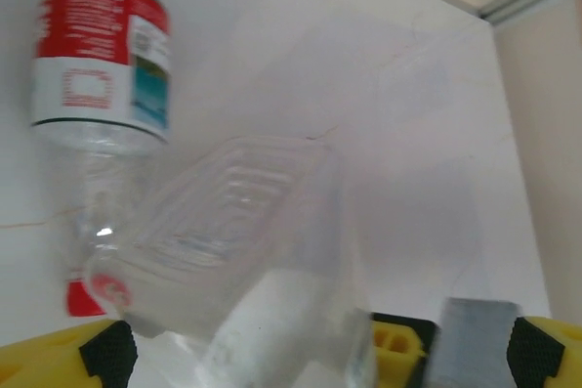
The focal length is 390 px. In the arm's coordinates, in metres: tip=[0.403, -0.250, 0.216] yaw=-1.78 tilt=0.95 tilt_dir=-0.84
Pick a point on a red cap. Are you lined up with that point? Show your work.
Red cap: at (82, 299)
Where the gripper would land if lowered vertically: (123, 315)
Offset right in the picture ~ -0.030 m
Offset up in the picture ~ 0.009 m
Picture right, in the arm's axes = (cos(yaw), sin(yaw)) = (cos(-1.78), sin(-1.78)) = (-0.208, -0.978)
Picture up, in the arm's axes = (-sin(yaw), cos(yaw)) = (0.978, -0.208)
Move = offset right * picture right + offset up * picture up = -0.030 * (-0.208, -0.978) + 0.009 * (0.978, -0.208) = (0.015, 0.027) m
New position = tip + move = (0.403, -0.250) + (0.015, 0.027) = (0.418, -0.223) m
Distance to move = sqrt(0.015**2 + 0.027**2) = 0.031 m
Lined up (within 0.02 m)? 0.031 >= 0.02, so no
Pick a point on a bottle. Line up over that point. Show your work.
Bottle: at (96, 67)
Where the gripper would land if lowered vertically: (123, 315)
Offset right in the picture ~ -0.042 m
Offset up in the picture ~ 0.130 m
Picture right, in the arm's axes = (cos(yaw), sin(yaw)) = (cos(-1.78), sin(-1.78)) = (-0.208, -0.978)
Picture up, in the arm's axes = (-sin(yaw), cos(yaw)) = (0.978, -0.208)
Move = offset right * picture right + offset up * picture up = -0.042 * (-0.208, -0.978) + 0.130 * (0.978, -0.208) = (0.136, 0.014) m
New position = tip + move = (0.403, -0.250) + (0.136, 0.014) = (0.539, -0.236) m
Distance to move = sqrt(0.136**2 + 0.014**2) = 0.137 m
Lined up to begin with (within 0.02 m)? 0.137 >= 0.02, so no
